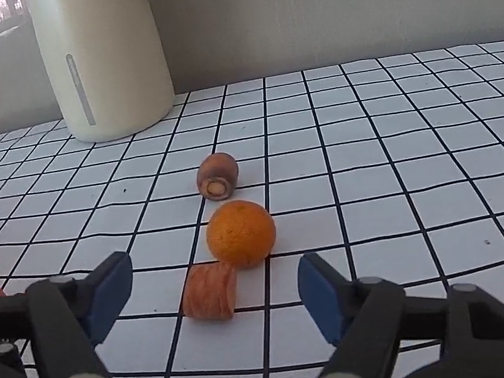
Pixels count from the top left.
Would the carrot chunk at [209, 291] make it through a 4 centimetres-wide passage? yep
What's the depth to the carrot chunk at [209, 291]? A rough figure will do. 21 centimetres
